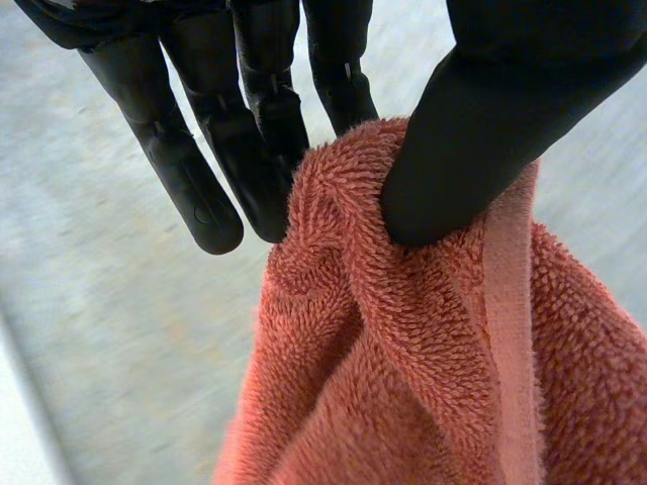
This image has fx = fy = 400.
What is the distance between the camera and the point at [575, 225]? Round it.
Its depth is about 59 centimeters.
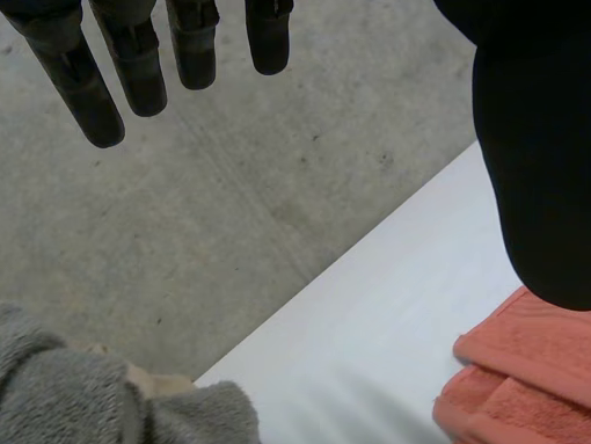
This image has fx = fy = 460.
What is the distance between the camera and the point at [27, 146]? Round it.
Its depth is about 57 centimeters.
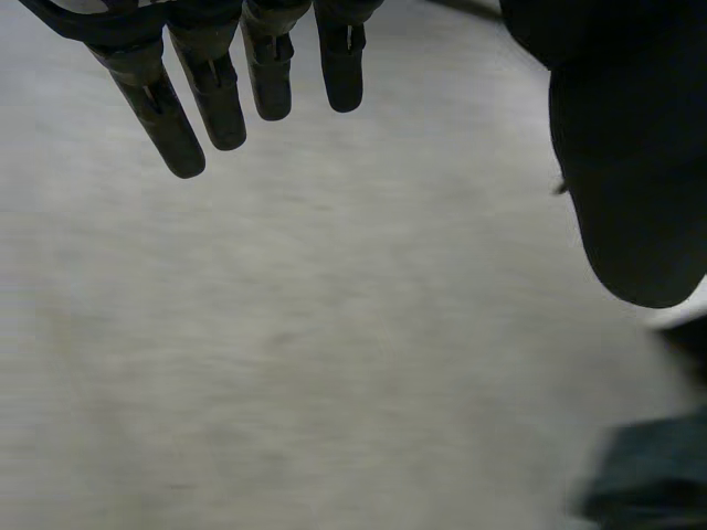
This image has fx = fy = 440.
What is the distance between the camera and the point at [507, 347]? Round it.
Its depth is about 107 centimeters.
